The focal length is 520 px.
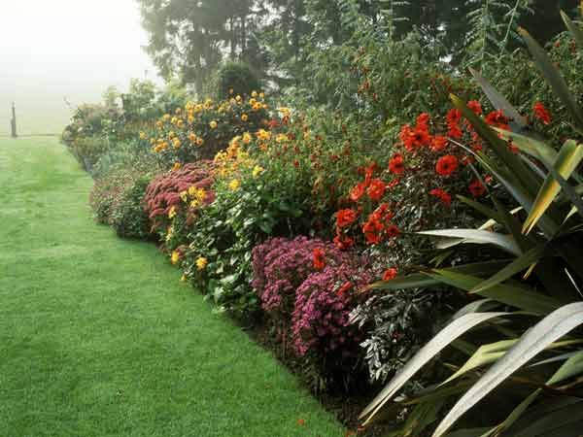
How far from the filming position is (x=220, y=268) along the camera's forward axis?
4.77 meters

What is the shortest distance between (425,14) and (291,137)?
1200 centimetres

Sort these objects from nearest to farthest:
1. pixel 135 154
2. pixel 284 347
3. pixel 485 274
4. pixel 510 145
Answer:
1. pixel 485 274
2. pixel 510 145
3. pixel 284 347
4. pixel 135 154

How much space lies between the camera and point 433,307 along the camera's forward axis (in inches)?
96.1

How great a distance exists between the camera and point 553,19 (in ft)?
43.2

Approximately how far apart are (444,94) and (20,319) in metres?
3.97

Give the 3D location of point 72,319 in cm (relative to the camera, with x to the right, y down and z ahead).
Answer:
(-186, 85, 438)

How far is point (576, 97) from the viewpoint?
120 inches

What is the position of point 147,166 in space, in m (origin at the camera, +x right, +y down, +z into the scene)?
(-2.56, -0.92, 9.16)

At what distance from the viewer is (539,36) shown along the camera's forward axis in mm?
13617

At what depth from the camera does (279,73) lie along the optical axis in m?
20.2

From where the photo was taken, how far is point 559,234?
193cm

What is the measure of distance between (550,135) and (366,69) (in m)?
1.88

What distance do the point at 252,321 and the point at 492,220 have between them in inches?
97.1

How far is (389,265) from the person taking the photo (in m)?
2.74

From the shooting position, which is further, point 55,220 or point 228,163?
point 55,220

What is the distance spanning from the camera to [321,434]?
2.82m

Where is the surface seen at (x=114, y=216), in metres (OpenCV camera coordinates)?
(-2.55, -0.03, 7.44)

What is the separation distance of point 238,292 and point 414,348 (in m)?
2.37

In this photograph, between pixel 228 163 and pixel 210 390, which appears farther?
pixel 228 163

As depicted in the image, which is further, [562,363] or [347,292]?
[347,292]

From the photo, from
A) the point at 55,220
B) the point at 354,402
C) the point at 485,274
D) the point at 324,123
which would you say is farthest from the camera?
the point at 55,220

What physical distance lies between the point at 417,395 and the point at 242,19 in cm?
2139
